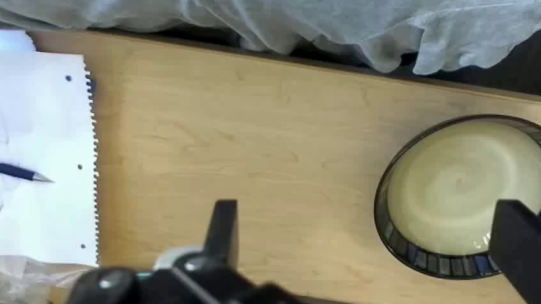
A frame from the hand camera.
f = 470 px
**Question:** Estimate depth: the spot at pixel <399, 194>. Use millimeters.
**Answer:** 529

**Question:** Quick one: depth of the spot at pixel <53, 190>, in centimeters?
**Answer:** 53.7

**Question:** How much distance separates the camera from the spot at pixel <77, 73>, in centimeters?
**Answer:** 48.0

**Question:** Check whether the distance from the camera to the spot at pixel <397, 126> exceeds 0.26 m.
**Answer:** Yes

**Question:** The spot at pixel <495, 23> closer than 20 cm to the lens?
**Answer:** No

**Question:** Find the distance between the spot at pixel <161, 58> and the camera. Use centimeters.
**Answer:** 48.7

